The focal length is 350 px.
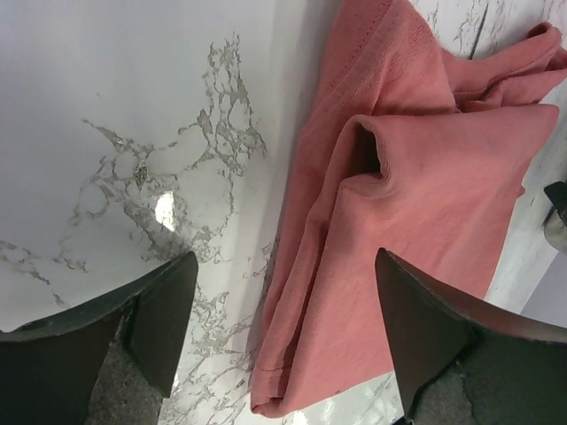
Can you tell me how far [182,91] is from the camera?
0.12 meters

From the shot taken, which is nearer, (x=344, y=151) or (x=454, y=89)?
(x=344, y=151)

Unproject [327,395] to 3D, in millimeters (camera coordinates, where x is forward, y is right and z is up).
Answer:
(224, 25, -118)

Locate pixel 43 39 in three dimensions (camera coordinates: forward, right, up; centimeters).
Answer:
(9.0, -6.4, 4.6)

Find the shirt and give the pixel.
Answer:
(416, 177)

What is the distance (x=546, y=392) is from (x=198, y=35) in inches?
4.90

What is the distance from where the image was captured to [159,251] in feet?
0.46

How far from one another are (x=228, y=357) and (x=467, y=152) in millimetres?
167

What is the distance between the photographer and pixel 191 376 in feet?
0.63

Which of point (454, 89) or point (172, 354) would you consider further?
point (454, 89)

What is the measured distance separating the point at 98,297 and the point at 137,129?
5.5 centimetres

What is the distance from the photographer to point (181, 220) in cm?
14.0

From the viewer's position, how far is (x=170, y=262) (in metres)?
0.13

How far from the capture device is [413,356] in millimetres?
103

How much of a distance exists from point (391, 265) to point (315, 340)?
7.3 centimetres

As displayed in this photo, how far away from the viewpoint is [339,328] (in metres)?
0.19

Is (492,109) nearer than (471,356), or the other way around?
(471,356)

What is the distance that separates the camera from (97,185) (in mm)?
115
